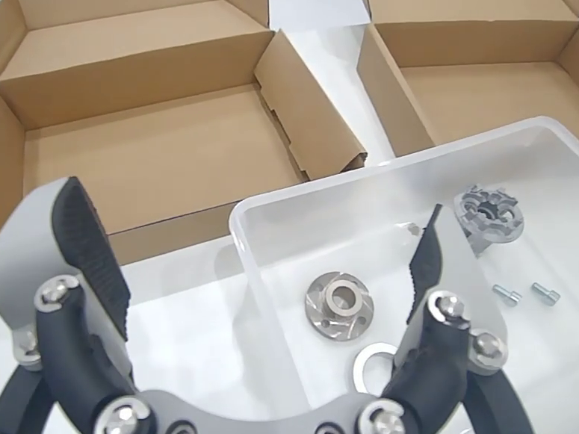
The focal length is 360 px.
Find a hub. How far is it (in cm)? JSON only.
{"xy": [336, 302], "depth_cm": 30.4}
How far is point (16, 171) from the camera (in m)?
0.373
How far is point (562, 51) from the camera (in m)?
0.475
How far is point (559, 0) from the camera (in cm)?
46.3
